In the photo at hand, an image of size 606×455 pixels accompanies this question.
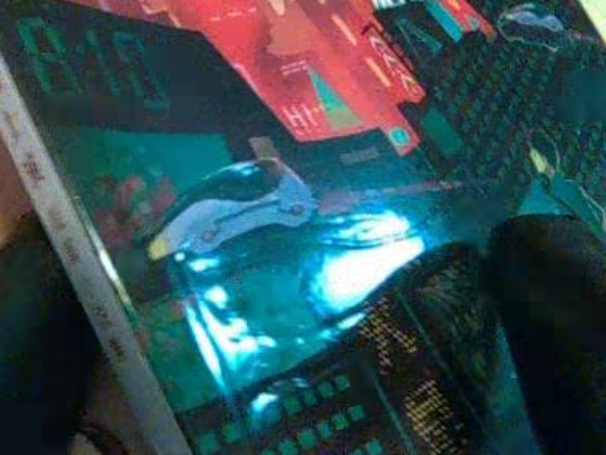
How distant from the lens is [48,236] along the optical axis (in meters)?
0.081

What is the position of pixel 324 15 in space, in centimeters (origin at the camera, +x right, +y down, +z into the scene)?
(0.4, -3.7, 11.1)

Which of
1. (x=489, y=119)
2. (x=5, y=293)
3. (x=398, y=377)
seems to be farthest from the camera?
(x=489, y=119)

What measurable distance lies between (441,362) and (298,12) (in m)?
0.060

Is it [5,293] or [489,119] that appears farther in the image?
[489,119]

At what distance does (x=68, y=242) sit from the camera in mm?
74

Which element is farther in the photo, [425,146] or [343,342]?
[425,146]

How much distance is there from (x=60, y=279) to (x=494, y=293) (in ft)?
0.217

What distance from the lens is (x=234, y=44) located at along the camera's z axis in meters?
0.097

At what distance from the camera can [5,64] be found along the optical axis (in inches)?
2.86

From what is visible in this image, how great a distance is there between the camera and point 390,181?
10.5cm

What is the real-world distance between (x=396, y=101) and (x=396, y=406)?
2.01 inches

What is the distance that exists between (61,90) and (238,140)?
25mm

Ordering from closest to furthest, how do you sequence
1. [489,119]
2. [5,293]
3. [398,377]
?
[5,293] < [398,377] < [489,119]

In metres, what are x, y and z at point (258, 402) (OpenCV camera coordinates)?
(-0.005, 0.020, 0.078)

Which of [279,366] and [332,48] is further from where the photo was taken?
[332,48]

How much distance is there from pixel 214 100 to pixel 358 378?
43mm

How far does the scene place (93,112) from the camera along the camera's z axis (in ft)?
0.252

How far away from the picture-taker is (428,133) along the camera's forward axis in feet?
0.376

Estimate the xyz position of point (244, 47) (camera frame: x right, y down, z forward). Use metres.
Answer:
(-0.009, -0.028, 0.097)

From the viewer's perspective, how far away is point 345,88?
107 millimetres

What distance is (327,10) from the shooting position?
0.112m

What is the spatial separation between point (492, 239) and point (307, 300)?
38mm
